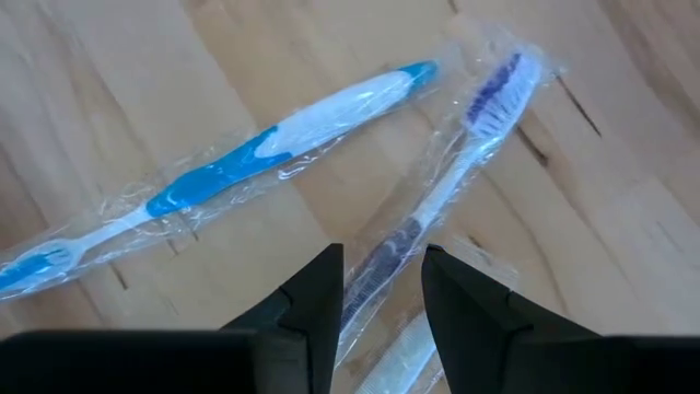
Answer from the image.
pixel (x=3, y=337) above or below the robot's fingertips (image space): Below.
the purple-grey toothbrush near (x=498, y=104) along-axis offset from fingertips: 2 cm.
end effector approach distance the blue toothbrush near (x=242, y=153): 3 cm.
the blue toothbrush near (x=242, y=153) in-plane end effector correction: Left: 5 cm / up: 2 cm.
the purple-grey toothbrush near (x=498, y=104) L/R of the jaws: Right.
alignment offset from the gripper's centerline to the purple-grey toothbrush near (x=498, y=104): Right: 4 cm / up: 4 cm.
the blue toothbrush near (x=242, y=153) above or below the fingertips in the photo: Above.
